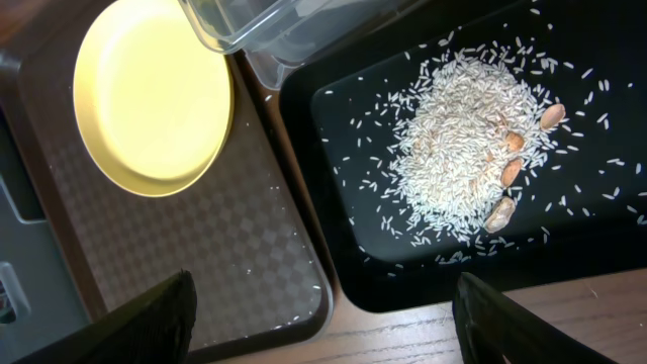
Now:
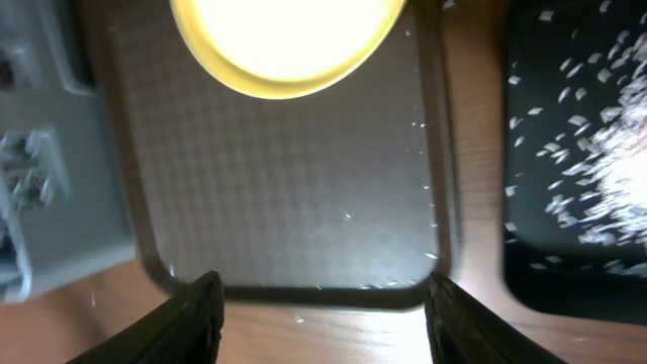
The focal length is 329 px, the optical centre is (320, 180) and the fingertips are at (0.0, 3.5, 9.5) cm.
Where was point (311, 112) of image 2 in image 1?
[201, 196]
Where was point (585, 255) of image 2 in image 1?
[418, 257]
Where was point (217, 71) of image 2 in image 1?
[124, 181]
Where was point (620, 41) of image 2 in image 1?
[378, 98]
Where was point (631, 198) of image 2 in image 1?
[430, 204]
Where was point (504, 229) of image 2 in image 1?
[359, 251]
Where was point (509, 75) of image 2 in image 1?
[320, 138]
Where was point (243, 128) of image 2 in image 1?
[159, 221]
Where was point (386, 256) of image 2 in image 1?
[286, 296]
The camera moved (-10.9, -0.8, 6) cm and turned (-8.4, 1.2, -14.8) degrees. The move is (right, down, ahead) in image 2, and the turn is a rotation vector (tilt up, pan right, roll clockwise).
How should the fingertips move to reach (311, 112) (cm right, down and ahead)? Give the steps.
In image 1: (201, 196)
Lens distortion: small
With the camera's turn undone = (201, 196) rotated by (8.4, -1.2, 14.8) degrees = (198, 116)
Shift in x = 198 - 311 = -113 px
Pixels from centre = 198 - 320 = -122 px
Depth = (focal length * move right - pixels from centre * move ahead) / shift = (329 * (-10.9) - (-122) * 6) / (-113) = (-3586.1 - (-732)) / (-113) = -2854.1 / (-113) = 25.3 cm
Right of the camera = (x - centre x) * depth / focal length = (311 - 320) * 25.3 / 329 = -0.7 cm
Down from the camera = (y - centre y) * depth / focal length = (112 - 180) * 25.3 / 329 = -5.2 cm
Offset = (right, down, depth) - fingertips = (-0.7, -5.2, 25.3) - (0.0, 3.5, 9.5) = (-0.7, -8.7, 15.8) cm
Between the fingers? no
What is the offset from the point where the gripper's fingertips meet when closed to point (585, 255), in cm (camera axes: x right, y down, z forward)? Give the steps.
In image 1: (418, 257)
Lens distortion: small
With the camera's turn undone = (418, 257) rotated by (8.4, -1.2, 14.8) degrees = (392, 228)
Shift in x = 392 - 585 = -193 px
Pixels from centre = 392 - 320 = 72 px
Depth = (focal length * move right - pixels from centre * move ahead) / shift = (329 * (-10.9) - 72 * 6) / (-193) = (-3586.1 - 432) / (-193) = -4018.1 / (-193) = 20.8 cm
Right of the camera: about 17.0 cm
Down from the camera: about 4.8 cm
Offset = (right, down, depth) - fingertips = (17.0, 4.8, 20.8) - (0.0, 3.5, 9.5) = (17.0, 1.3, 11.3) cm
Between the fingers? no
